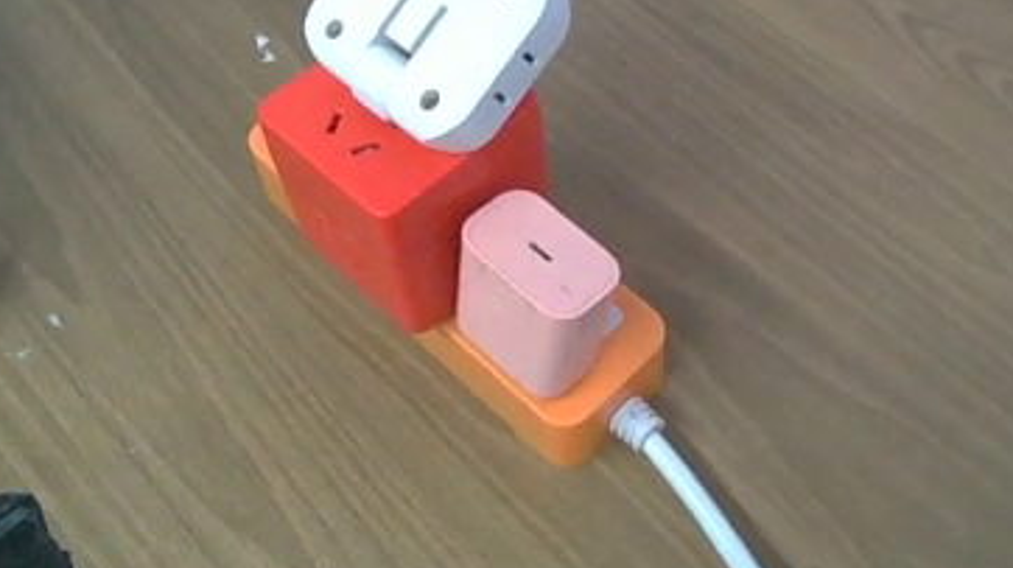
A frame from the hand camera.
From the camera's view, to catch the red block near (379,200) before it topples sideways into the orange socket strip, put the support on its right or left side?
right
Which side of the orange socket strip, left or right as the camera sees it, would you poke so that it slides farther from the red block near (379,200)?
left
